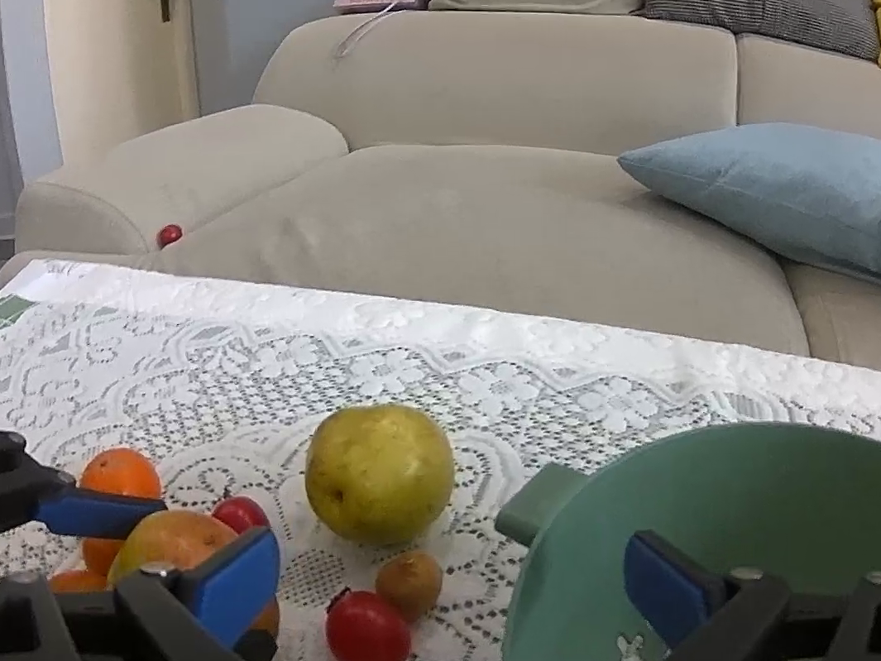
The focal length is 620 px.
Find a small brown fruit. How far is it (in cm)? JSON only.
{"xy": [410, 580], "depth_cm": 23.2}
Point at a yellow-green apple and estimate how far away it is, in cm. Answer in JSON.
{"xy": [380, 475], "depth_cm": 24.7}
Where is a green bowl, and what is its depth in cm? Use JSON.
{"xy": [835, 520], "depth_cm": 20.9}
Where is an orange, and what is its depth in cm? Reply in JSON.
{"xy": [119, 475], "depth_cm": 26.7}
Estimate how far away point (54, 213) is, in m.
0.72
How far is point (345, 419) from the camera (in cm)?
26.4
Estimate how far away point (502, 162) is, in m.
0.86
